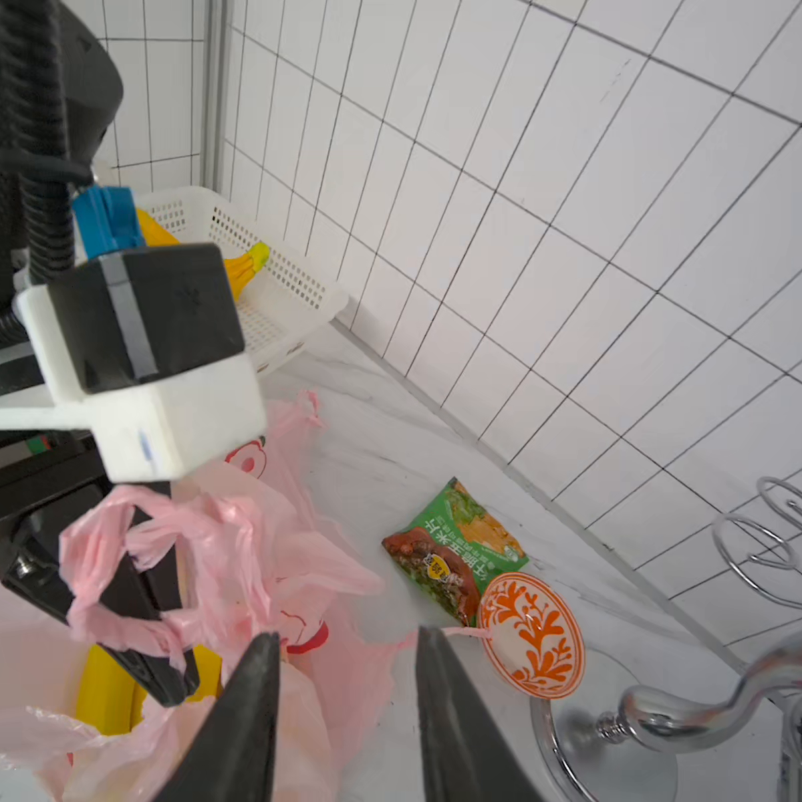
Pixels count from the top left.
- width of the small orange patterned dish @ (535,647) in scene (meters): 0.101
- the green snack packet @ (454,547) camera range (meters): 0.535
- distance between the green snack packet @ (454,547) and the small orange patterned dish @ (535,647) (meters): 0.127
